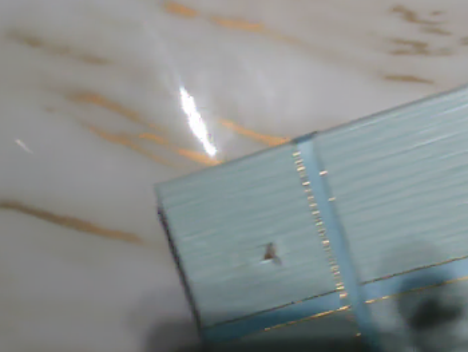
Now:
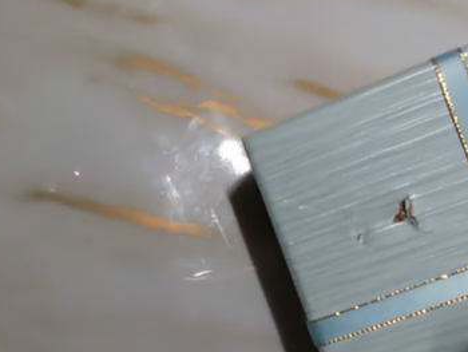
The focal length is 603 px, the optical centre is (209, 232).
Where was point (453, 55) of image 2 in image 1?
[310, 138]
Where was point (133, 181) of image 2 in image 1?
[82, 196]
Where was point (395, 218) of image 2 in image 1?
[264, 257]
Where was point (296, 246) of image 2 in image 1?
[192, 272]
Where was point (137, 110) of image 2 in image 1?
[87, 138]
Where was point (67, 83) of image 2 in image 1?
[30, 113]
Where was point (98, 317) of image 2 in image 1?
[52, 304]
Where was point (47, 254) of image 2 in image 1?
[12, 253]
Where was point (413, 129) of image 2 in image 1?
[280, 191]
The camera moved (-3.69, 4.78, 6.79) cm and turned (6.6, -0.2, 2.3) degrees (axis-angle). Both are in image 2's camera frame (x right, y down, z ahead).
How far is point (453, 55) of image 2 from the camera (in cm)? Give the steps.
Match in image 1: (310, 138)
Lens distortion: small
Corrected for the turn = (310, 138) rotated by (-6.6, 0.2, -2.3) degrees = (309, 204)
Shift in y = 204 - 55 = 149 px
Pixels from centre = 204 - 232 = -28 px
Depth = (focal length * move down - pixels from centre * move ahead) / shift = (603 * 4.78 - (-28) * 6.79) / 149 = (2882.34 - (-190.12)) / 149 = 3072.46 / 149 = 20.6 cm
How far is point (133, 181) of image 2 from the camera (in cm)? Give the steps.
Match in image 1: (82, 196)
Lens distortion: small
Corrected for the turn = (82, 196) rotated by (-6.6, 0.2, -2.3) degrees = (84, 271)
Shift in y = 271 - 181 = 90 px
Pixels from centre = 271 - 232 = 39 px
Depth = (focal length * move down - pixels from centre * move ahead) / shift = (603 * 4.78 - 39 * 6.79) / 90 = (2882.34 - 264.81) / 90 = 2617.53 / 90 = 29.1 cm
